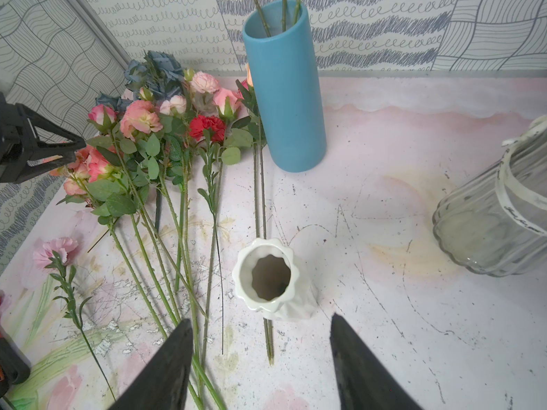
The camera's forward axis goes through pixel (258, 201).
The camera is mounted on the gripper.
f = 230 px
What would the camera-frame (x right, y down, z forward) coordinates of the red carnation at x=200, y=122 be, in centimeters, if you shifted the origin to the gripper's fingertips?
-11.0, -18.1, 34.4
